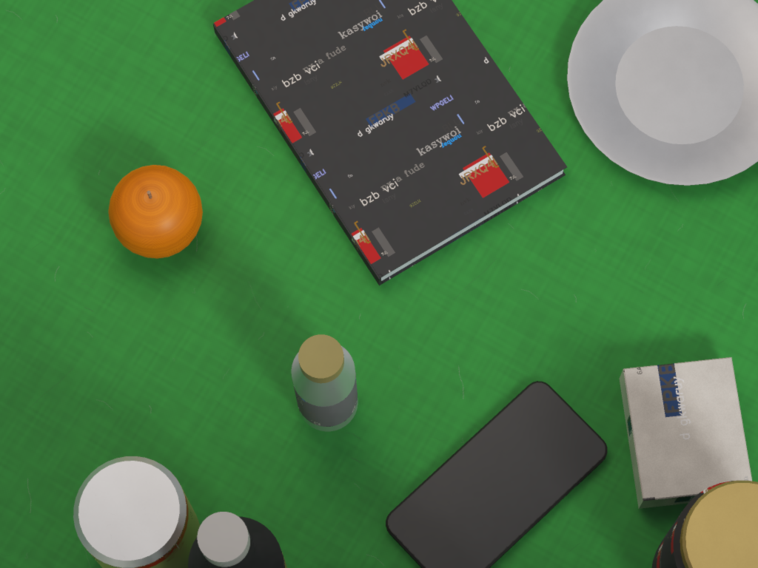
### distance from the box at (683, 430) to the phone at (498, 483)?
0.13m

### Out of pixel (217, 551) and the book at (391, 118), which one is the farther away?
the book at (391, 118)

### Range to the bottle at (325, 383)?
1.34m

### Estimate, in the real 3D scene, the distance from the book at (391, 118) to pixel (698, 414).
0.31m

### In three-dimensional space, how far apart are the bottle at (325, 383) and pixel (501, 170)?
0.24m

